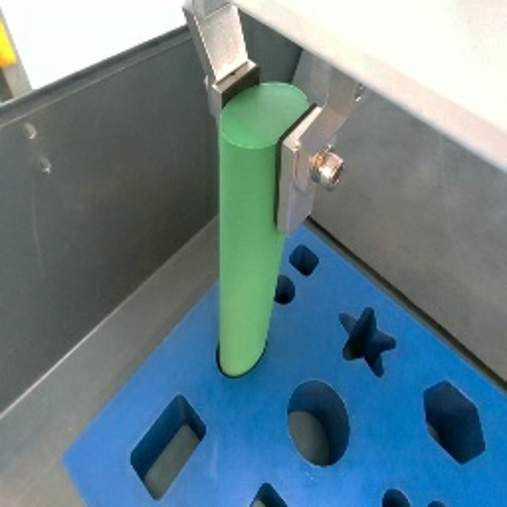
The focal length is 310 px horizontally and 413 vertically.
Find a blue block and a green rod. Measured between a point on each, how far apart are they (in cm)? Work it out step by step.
Blue block: pixel (341, 351), depth ≈ 23.3 cm
Green rod: pixel (252, 125), depth ≈ 11.0 cm
Gap across the image ≈ 11.3 cm
Depth gap = 23.3 - 11.0 = 12.3 cm
Total distance = √(gap across the image² + depth gap²) = √(11.3² + 12.3²) = 16.7 cm
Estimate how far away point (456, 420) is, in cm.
23.6
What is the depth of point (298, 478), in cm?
18.9
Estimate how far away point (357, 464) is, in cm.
19.5
